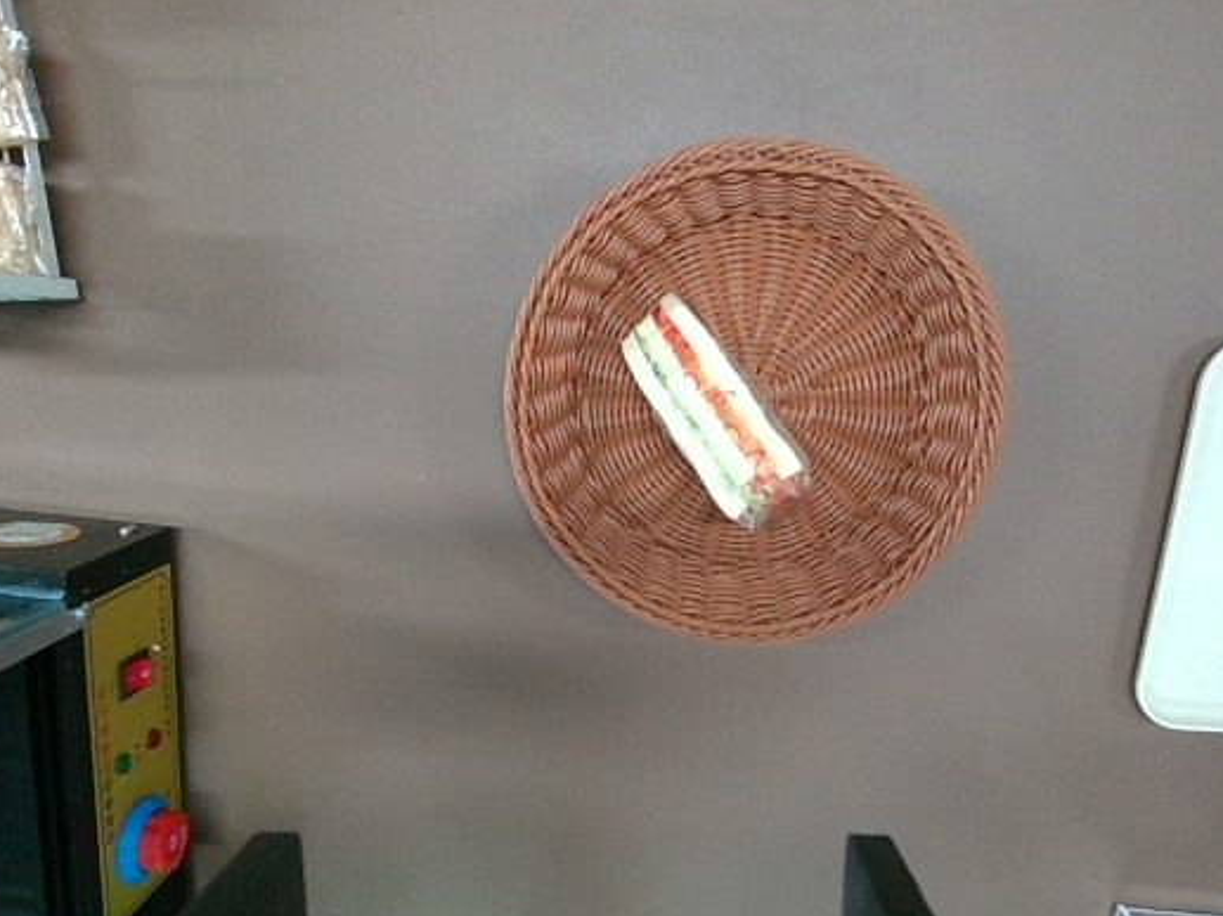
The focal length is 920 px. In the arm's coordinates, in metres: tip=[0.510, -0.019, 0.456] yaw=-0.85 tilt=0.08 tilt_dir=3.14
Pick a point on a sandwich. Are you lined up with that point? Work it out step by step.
Sandwich: at (710, 408)
Spot straight below the gripper: (664, 480)
Offset right in the picture ≈ 0.029 m
Offset up in the picture ≈ 0.051 m
Picture right, in the arm's axes = (cos(yaw), sin(yaw)) = (cos(-0.85), sin(-0.85)) = (0.660, -0.751)
Picture up, in the arm's axes = (-sin(yaw), cos(yaw)) = (0.751, 0.660)
Move = offset right × picture right + offset up × picture up = 0.029 × (0.660, -0.751) + 0.051 × (0.751, 0.660) = (0.057, 0.012) m
Goal = tip + move = (0.510, -0.019) + (0.057, 0.012) = (0.567, -0.007) m
Length of the move = √(0.057² + 0.012²) = 0.058 m
Lined up (within 0.02 m)? 0.058 ≥ 0.02, so no
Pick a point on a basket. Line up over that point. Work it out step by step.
Basket: at (594, 256)
Spot straight below the gripper: (664, 480)
Offset right in the picture ≈ -0.039 m
Offset up in the picture ≈ 0.136 m
Picture right, in the arm's axes = (cos(yaw), sin(yaw)) = (cos(-0.85), sin(-0.85)) = (0.660, -0.751)
Picture up, in the arm's axes = (-sin(yaw), cos(yaw)) = (0.751, 0.660)
Move = offset right × picture right + offset up × picture up = -0.039 × (0.660, -0.751) + 0.136 × (0.751, 0.660) = (0.076, 0.119) m
Goal = tip + move = (0.510, -0.019) + (0.076, 0.119) = (0.586, 0.100) m
Length of the move = √(0.076² + 0.119²) = 0.141 m
Already lined up (within 0.02 m)? 0.141 ≥ 0.02, so no
